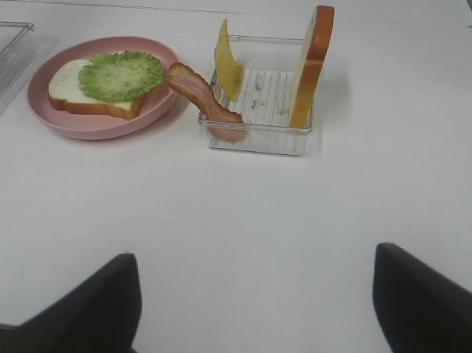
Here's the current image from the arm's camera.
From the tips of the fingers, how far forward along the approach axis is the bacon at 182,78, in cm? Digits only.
35.6
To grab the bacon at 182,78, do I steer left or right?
left
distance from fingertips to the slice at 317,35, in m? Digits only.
0.363
